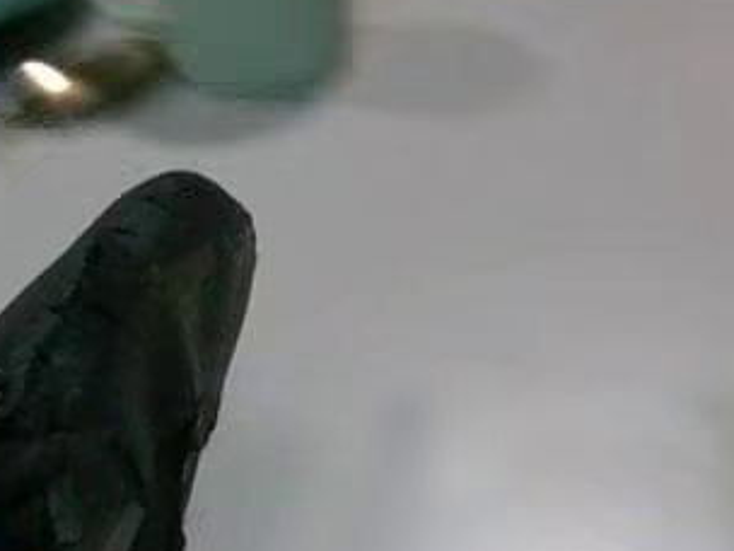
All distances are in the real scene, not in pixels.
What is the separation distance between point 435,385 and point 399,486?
0.03 m

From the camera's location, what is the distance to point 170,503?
0.08 meters

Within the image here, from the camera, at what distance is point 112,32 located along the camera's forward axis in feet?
1.40

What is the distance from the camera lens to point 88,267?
0.08 metres

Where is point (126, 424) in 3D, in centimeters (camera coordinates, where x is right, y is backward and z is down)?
(-1.7, -7.5, 1.0)

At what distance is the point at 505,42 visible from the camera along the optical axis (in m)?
0.42

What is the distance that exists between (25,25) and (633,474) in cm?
31.6

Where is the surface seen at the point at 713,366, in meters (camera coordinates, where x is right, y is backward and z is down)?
(0.098, -0.273, 0.026)

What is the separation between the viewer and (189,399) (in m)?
0.09

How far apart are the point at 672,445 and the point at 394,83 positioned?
201 mm

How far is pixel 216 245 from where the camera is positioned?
0.319 feet

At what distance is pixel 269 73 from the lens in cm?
38.3

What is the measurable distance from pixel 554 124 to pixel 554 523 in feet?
0.58

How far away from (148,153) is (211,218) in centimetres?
27.7

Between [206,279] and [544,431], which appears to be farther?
[544,431]

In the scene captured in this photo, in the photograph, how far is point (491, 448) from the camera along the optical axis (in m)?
0.26

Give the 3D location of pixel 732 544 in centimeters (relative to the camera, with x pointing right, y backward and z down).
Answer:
(8.7, -23.2, 6.4)

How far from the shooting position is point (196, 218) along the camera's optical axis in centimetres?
9.5

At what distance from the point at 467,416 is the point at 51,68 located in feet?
0.71
